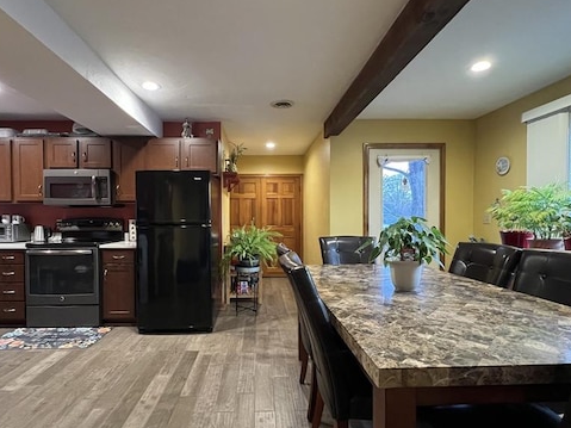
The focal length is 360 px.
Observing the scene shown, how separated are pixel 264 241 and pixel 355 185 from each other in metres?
1.32

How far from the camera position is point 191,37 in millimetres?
2269

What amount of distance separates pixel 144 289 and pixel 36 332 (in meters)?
1.19

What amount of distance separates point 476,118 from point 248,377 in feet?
13.0

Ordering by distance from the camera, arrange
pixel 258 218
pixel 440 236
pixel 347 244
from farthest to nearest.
pixel 258 218 > pixel 347 244 > pixel 440 236

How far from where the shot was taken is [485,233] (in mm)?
4313

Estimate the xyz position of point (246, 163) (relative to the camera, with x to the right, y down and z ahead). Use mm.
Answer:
(-778, -967, 6902)

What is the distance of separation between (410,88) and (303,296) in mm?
2774

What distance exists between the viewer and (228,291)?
4616mm

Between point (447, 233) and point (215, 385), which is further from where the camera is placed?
point (447, 233)

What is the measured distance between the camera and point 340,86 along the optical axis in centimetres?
323

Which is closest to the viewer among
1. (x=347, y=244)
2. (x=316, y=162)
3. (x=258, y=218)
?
(x=347, y=244)

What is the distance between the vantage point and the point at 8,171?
3821mm

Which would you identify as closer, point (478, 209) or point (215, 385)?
point (215, 385)

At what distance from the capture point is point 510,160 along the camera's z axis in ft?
12.9

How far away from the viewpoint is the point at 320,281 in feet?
7.08

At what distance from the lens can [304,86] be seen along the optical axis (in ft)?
10.5

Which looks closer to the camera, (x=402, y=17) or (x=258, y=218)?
(x=402, y=17)

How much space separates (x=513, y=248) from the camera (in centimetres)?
227

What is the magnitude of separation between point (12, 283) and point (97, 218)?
3.53 feet

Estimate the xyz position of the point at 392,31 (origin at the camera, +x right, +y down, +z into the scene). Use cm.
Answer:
(64, -109, 220)

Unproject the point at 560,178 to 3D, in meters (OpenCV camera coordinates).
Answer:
(2.45, -0.31, 3.35)

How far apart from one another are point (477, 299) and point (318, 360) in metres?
0.82
